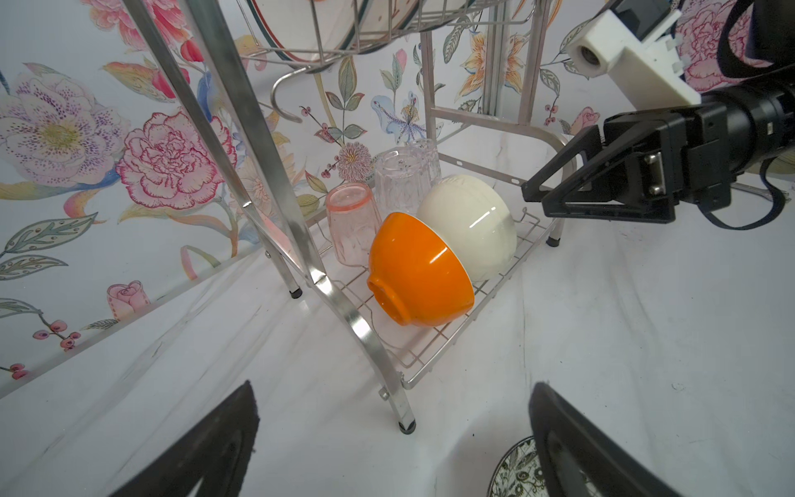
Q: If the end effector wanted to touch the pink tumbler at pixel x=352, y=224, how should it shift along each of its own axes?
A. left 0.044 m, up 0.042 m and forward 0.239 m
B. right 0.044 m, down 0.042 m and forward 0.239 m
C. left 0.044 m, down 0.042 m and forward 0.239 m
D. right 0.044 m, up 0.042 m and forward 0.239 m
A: C
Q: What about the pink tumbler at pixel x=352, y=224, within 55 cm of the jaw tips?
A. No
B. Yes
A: B
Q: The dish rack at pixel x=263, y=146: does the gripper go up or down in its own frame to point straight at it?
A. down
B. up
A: B
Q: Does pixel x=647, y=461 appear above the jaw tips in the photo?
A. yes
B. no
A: B
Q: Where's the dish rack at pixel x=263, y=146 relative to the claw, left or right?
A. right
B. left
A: B
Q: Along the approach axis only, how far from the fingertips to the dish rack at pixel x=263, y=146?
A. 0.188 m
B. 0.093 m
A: B
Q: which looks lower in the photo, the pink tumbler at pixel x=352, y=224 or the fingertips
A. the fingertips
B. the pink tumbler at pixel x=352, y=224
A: A
